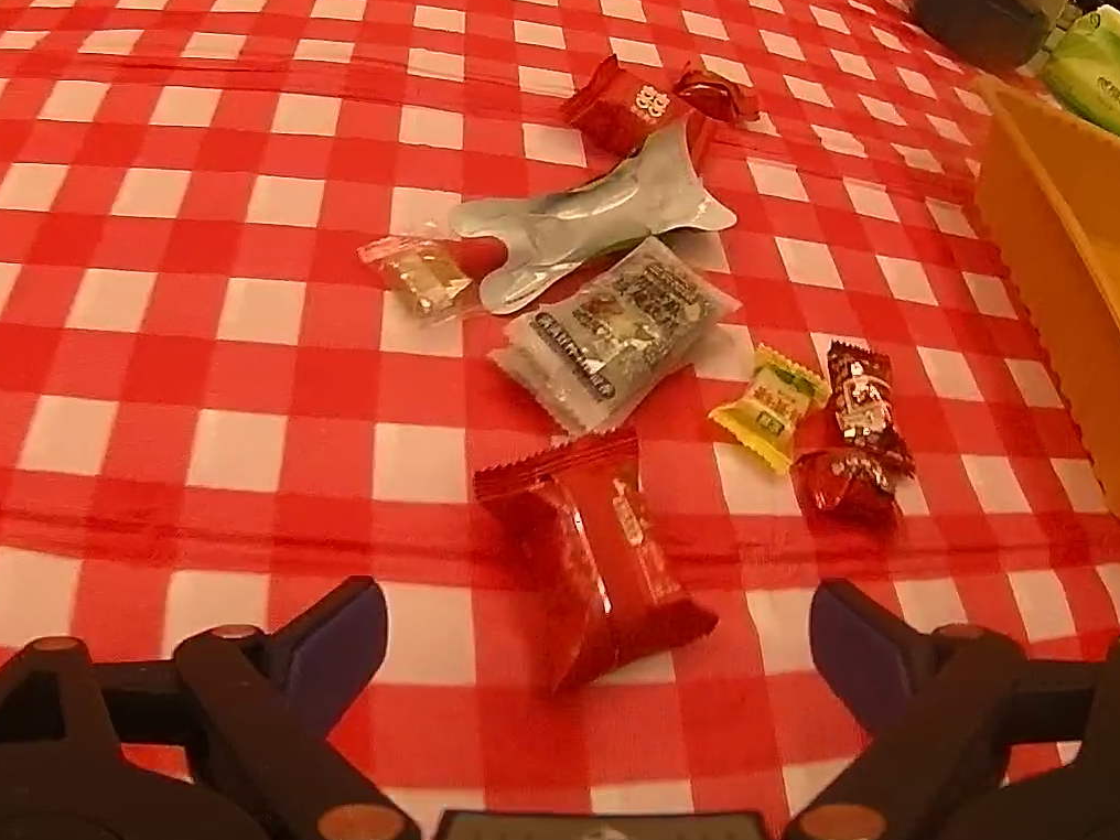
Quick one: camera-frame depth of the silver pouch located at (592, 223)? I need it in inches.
11.6 in
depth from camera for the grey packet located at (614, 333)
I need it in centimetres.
26.3 cm
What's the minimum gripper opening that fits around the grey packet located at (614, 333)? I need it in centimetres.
4.1 cm
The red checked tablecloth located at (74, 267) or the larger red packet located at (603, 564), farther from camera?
the red checked tablecloth
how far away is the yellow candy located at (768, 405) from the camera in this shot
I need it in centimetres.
27.6 cm
